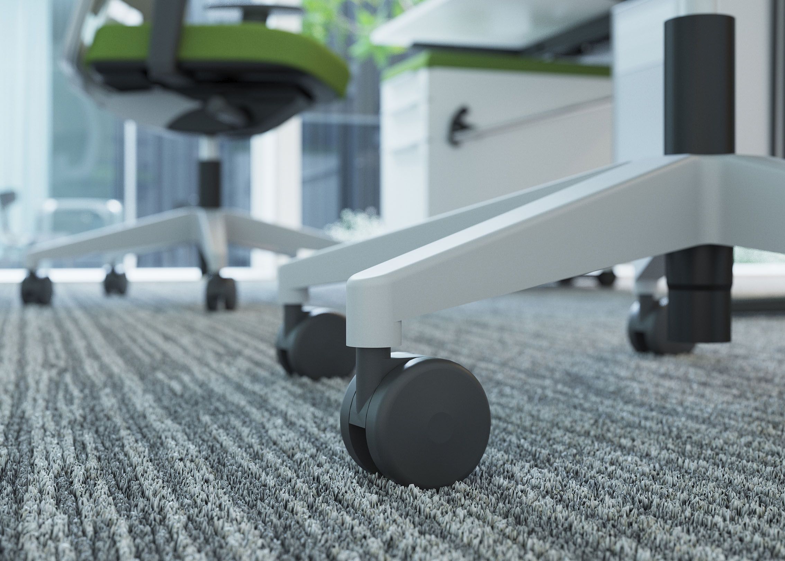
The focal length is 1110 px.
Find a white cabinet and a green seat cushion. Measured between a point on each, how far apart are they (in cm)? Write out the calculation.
White cabinet: at (503, 136), depth: about 283.8 cm
Green seat cushion: at (228, 48), depth: about 196.3 cm
Gap in the image plane: about 57.6 cm
Depth gap = 283.8 - 196.3 = 87.5 cm
Total distance = sqrt(gap in the image plane^2 + depth gap^2) = sqrt(57.6^2 + 87.5^2) = 104.8 cm
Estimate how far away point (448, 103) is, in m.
2.760
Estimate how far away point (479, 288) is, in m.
1.043
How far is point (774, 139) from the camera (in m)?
1.886
